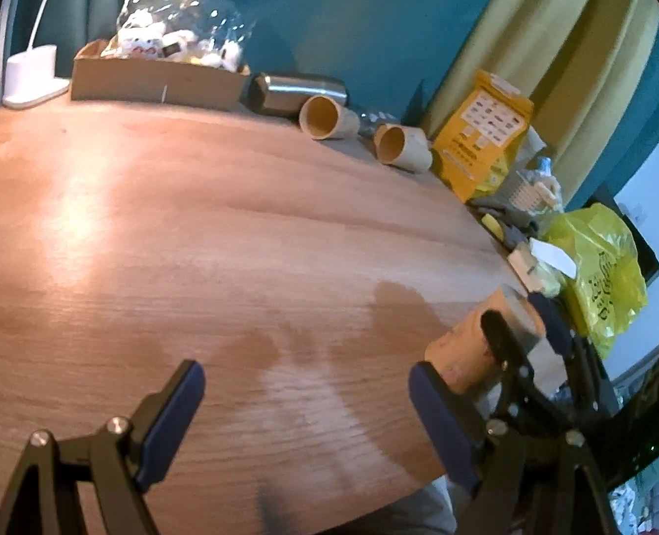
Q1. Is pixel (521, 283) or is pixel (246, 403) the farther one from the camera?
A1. pixel (521, 283)

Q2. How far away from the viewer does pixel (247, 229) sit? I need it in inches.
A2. 9.4 inches

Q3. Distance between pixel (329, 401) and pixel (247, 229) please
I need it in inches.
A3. 5.8 inches

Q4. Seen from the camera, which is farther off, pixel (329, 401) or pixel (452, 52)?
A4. pixel (452, 52)

